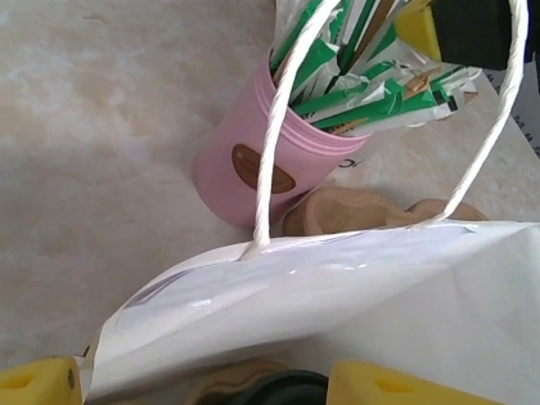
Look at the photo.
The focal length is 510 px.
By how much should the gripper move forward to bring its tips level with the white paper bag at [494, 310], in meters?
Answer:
0.118
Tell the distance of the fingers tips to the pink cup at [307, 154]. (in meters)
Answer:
0.299
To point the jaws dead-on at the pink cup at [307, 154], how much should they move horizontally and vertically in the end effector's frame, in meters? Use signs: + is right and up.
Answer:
(+0.076, -0.063)
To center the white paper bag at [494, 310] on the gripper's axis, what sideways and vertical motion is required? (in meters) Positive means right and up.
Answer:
(+0.134, -0.077)
